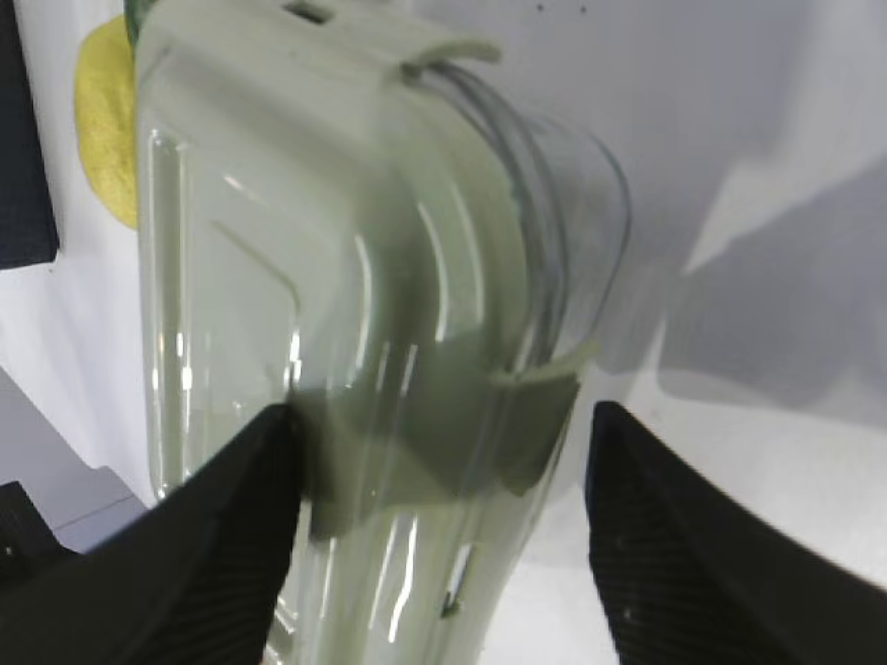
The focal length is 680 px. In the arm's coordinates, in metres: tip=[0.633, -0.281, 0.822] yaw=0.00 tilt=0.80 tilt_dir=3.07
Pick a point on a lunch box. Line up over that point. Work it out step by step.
Lunch box: at (334, 250)
Spot straight below the gripper: (440, 450)
Gap right in the image ~ -0.001 m
Gap up in the image ~ 0.041 m
Image right, in the arm's axes = (cos(yaw), sin(yaw)) = (cos(0.00), sin(0.00)) = (1.000, 0.000)
Image up, in the arm's axes = (-sin(yaw), cos(yaw)) = (0.000, 1.000)
Move = gap right * image right + gap up * image up = -0.001 * (1.000, 0.000) + 0.041 * (0.000, 1.000) = (-0.001, 0.041) m
Target = tip + move = (0.633, -0.281) + (-0.001, 0.041) = (0.632, -0.240) m
Distance to move = sqrt((-0.001)**2 + 0.041**2) = 0.041 m
Lined up to begin with (within 0.02 m)? 0.041 >= 0.02, so no
